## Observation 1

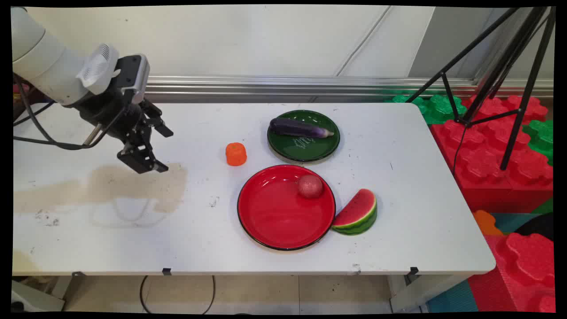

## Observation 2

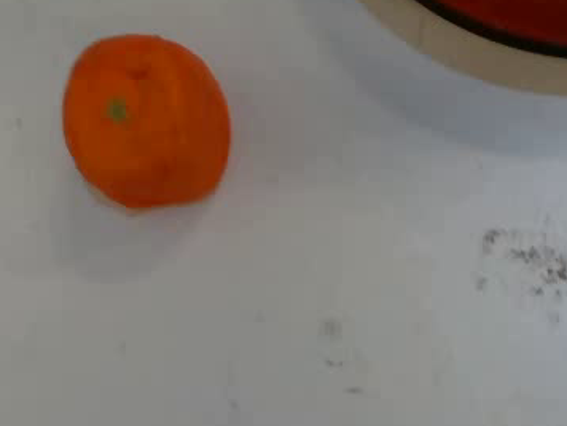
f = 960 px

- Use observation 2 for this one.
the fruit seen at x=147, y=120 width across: 0.066 meters
